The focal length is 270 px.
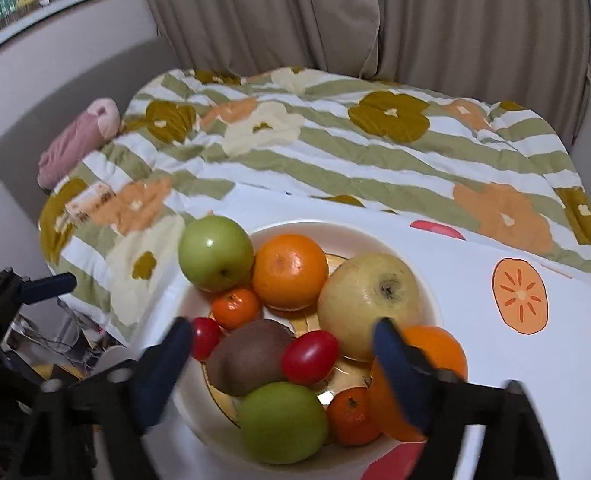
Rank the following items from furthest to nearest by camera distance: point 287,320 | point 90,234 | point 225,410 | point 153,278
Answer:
point 90,234 → point 153,278 → point 287,320 → point 225,410

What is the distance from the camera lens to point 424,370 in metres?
0.07

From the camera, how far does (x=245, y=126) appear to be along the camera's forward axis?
0.78 meters

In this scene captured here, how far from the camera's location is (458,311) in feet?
0.62

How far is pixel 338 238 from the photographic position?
22.2 centimetres

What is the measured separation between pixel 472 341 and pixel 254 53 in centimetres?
141.6

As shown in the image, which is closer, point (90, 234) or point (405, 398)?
point (405, 398)

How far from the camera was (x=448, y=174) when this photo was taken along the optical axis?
556mm

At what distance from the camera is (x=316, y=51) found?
37.05 inches

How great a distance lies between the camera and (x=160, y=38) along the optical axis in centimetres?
96.3

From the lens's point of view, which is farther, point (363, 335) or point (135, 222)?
point (135, 222)

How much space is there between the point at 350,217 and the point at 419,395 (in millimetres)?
228

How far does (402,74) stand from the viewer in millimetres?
923

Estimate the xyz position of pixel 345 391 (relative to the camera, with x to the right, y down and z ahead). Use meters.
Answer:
(0.032, 0.092, 0.142)

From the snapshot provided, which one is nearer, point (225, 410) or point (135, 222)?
point (225, 410)

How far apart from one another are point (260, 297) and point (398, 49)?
1127 millimetres

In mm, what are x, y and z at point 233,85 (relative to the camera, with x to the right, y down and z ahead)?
(-282, -743, 1088)

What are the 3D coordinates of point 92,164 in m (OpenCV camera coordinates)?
(-0.653, -0.255, 0.648)

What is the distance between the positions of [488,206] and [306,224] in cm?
50.2

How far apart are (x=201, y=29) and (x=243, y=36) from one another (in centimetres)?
23.6

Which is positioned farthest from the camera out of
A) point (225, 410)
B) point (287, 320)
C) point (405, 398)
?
point (287, 320)

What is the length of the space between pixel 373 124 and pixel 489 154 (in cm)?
35.0

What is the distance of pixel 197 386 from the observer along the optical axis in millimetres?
162
